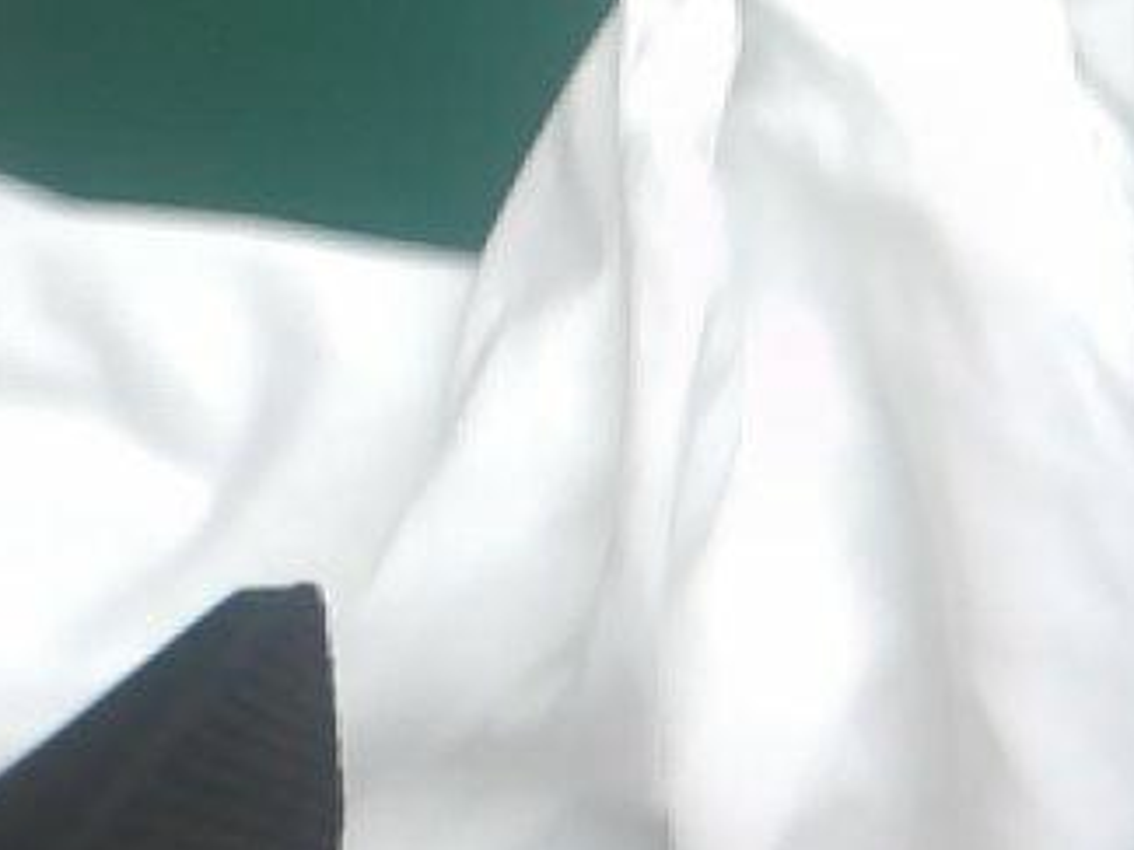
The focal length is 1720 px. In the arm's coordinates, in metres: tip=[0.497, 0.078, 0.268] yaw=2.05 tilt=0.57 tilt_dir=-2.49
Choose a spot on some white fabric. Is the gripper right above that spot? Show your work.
White fabric: pixel (768, 522)
Spot straight below the gripper: (866, 644)
Error right in the image ≈ -0.017 m
Error up in the image ≈ 0.019 m
Image right, in the arm's axes = (cos(yaw), sin(yaw)) = (cos(2.05), sin(2.05)) = (-0.461, 0.887)
Image up, in the arm's axes = (-sin(yaw), cos(yaw)) = (-0.887, -0.461)
Move = error right × image right + error up × image up = -0.017 × (-0.461, 0.887) + 0.019 × (-0.887, -0.461) = (-0.009, -0.024) m
New position = tip + move = (0.497, 0.078) + (-0.009, -0.024) = (0.488, 0.054) m
Length of the move = √((-0.009)² + (-0.024)²) = 0.026 m
Lined up (within 0.02 m)? 0.026 ≥ 0.02, so no
